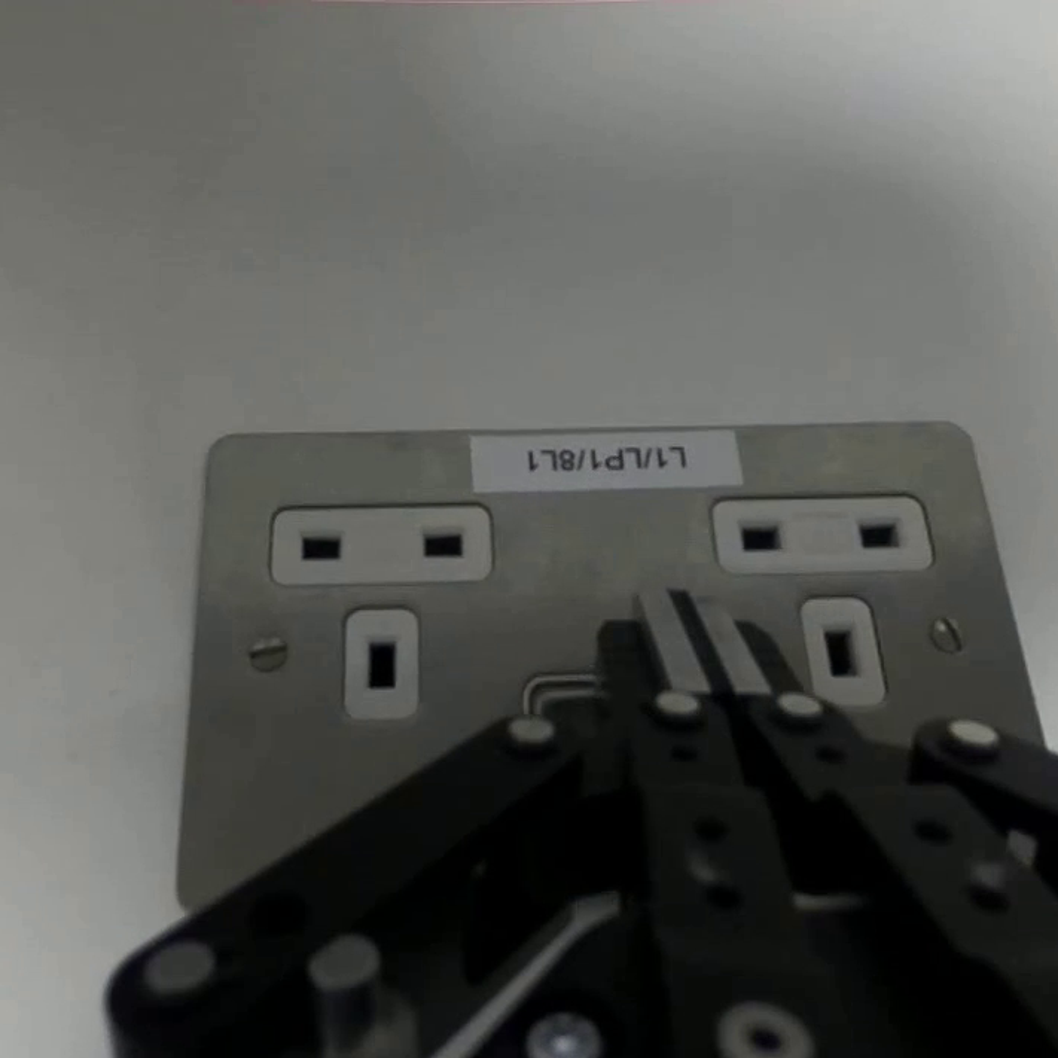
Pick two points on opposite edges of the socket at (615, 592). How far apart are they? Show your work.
Actual size ~ 14.9 cm
Edge pixels: (193, 676), (990, 519)
Size in the image = sqrt((990 - 193)**2 + (676 - 519)**2) = 812 px
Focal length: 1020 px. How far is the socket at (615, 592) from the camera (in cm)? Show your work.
Depth = focal length * actual size / size in the image = 1020 * 14.9 / 812 = 18.7 cm
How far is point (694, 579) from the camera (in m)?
0.185
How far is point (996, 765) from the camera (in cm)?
11.4
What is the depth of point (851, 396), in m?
0.201
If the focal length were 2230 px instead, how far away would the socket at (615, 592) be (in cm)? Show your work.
Depth = focal length * actual size / size in the image = 2230 * 14.9 / 812 = 40.9 cm
